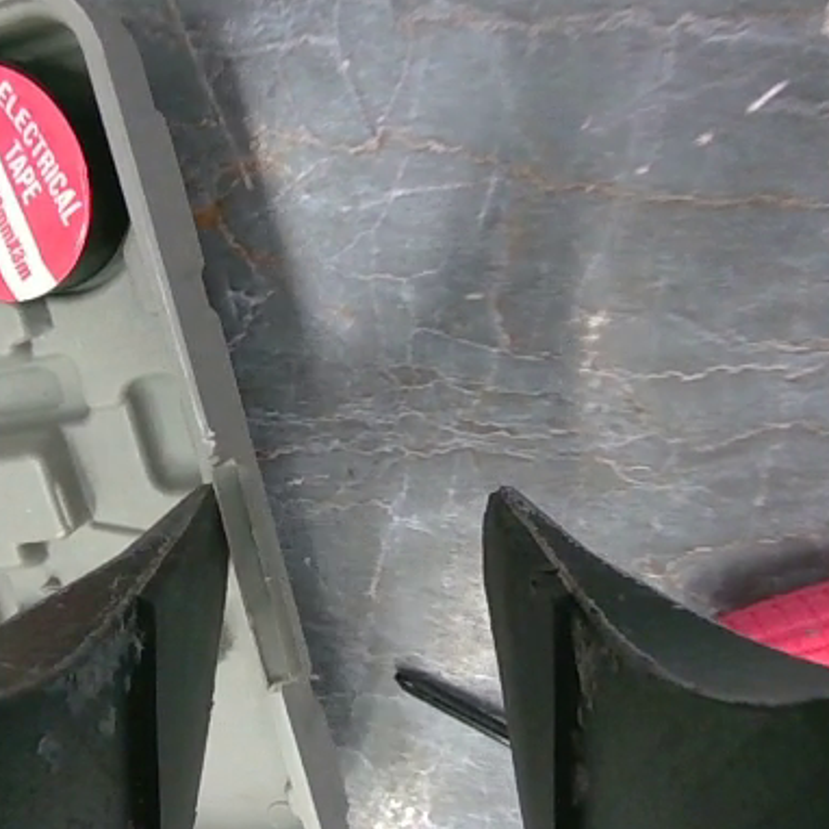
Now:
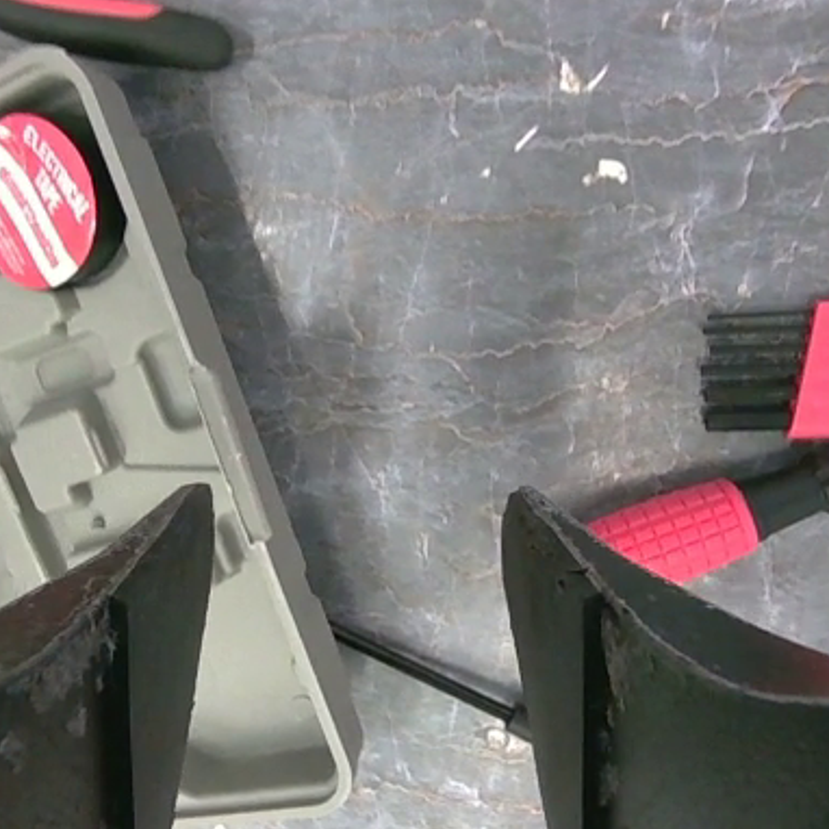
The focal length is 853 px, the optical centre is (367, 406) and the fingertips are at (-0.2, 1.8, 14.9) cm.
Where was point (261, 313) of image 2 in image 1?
[377, 299]
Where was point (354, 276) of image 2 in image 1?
[509, 262]
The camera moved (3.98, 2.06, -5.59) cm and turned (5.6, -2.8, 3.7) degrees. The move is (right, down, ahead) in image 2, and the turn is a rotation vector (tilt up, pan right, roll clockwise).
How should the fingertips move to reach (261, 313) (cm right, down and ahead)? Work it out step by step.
In image 1: (377, 299)
Lens distortion: small
Without the rotation = (377, 299) rotated by (-5.6, 2.8, -3.7) degrees = (414, 381)
Parallax in x = 414 - 261 = 153 px
Pixels from centre = 414 - 367 = 47 px
Depth = (focal length · move right - pixels from centre · move ahead) / parallax = (853 · 3.98 - 47 · (-5.59)) / 153 = (3394.94 - (-262.73)) / 153 = 3657.67 / 153 = 23.9 cm
Right of the camera = (x - centre x) · depth / focal length = (261 - 367) · 23.9 / 853 = -3.0 cm
Down from the camera = (y - centre y) · depth / focal length = (313 - 406) · 23.9 / 853 = -2.6 cm
Offset = (right, down, depth) - fingertips = (-3.0, -2.6, 23.9) - (-0.2, 1.8, 14.9) = (-2.8, -4.4, 9.0) cm
Would closing now pinch that exact spot? no
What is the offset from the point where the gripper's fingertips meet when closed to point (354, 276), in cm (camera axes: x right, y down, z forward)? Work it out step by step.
In image 1: (509, 262)
Lens distortion: small
Without the rotation = (509, 262) rotated by (-5.6, 2.8, -3.7) degrees = (543, 336)
Parallax in x = 543 - 354 = 189 px
Pixels from centre = 543 - 367 = 176 px
Depth = (focal length · move right - pixels from centre · move ahead) / parallax = (853 · 3.98 - 176 · (-5.59)) / 189 = (3394.94 - (-983.84)) / 189 = 4378.78 / 189 = 23.2 cm
Right of the camera = (x - centre x) · depth / focal length = (354 - 367) · 23.2 / 853 = -0.4 cm
Down from the camera = (y - centre y) · depth / focal length = (276 - 406) · 23.2 / 853 = -3.5 cm
Offset = (right, down, depth) - fingertips = (-0.4, -3.5, 23.2) - (-0.2, 1.8, 14.9) = (-0.2, -5.3, 8.3) cm
Would closing now pinch that exact spot? no
